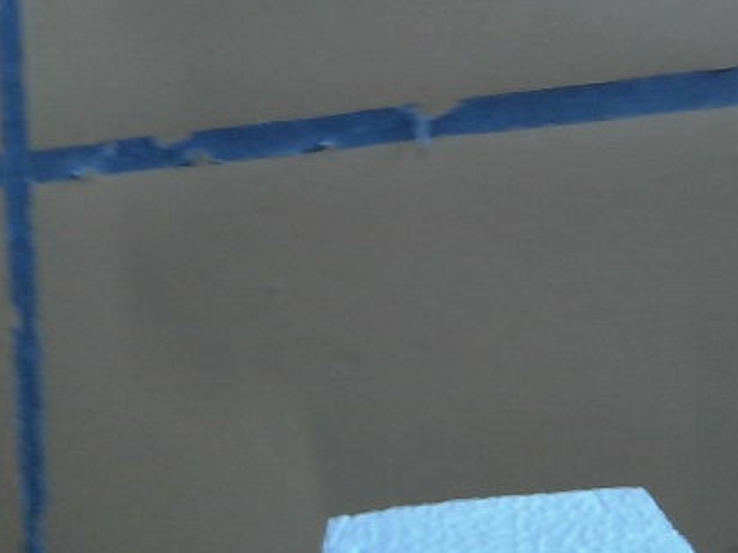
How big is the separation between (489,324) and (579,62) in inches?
2.87

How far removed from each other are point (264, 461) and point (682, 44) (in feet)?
0.521

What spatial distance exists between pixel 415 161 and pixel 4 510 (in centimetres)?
16.2

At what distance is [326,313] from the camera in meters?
0.234

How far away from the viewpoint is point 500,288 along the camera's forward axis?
0.722 feet

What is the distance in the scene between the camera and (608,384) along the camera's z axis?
21.2 centimetres

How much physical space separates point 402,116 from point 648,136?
0.066 meters

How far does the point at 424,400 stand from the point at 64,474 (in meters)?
0.112

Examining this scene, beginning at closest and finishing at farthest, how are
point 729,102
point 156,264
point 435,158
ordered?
point 729,102 → point 435,158 → point 156,264

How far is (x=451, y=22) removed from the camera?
0.728ft

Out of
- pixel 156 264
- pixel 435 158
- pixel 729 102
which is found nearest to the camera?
pixel 729 102

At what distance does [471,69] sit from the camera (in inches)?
8.69

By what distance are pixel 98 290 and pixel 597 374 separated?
146mm

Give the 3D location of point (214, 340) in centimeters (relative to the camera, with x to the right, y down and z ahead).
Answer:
(-4.4, 1.8, 24.4)

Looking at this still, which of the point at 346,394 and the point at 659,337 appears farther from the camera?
the point at 346,394

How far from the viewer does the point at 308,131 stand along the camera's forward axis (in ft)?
0.769

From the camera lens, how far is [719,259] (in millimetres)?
204

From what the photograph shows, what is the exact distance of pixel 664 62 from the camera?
20.6 centimetres

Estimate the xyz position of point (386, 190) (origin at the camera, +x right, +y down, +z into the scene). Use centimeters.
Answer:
(0.5, -2.4, 22.8)

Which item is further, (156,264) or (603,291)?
(156,264)

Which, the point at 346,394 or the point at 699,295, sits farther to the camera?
the point at 346,394

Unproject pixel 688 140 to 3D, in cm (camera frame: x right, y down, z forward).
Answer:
(8.1, -3.5, 20.5)

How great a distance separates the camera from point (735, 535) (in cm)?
20.5
